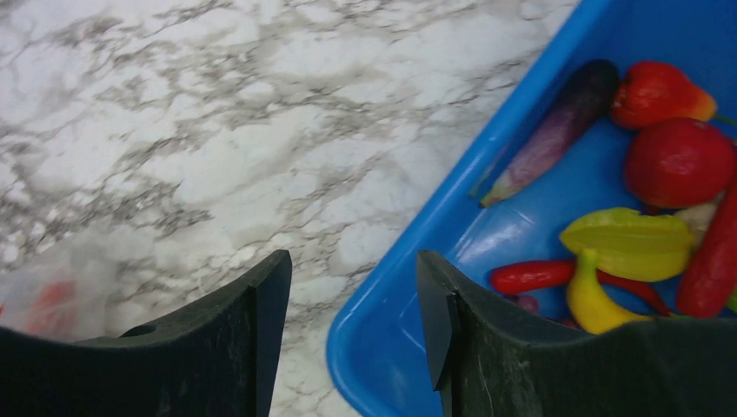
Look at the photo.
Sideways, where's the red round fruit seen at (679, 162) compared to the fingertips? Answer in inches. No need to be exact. 10 right
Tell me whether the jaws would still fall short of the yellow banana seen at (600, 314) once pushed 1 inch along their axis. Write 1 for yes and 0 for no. 1
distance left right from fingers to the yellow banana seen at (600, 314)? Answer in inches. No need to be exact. 8 right
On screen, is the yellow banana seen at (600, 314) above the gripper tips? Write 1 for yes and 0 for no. 0
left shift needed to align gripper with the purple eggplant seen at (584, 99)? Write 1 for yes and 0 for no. 0
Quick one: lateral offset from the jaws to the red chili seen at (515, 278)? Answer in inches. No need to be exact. 5 right
